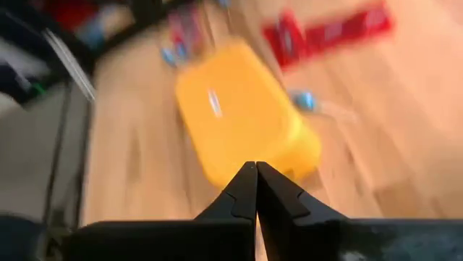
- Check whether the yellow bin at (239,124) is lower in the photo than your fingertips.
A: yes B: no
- B
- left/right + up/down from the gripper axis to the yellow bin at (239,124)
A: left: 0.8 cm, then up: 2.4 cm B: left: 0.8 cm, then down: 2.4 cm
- B
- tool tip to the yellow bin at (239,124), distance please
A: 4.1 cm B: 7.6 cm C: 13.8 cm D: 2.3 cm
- C
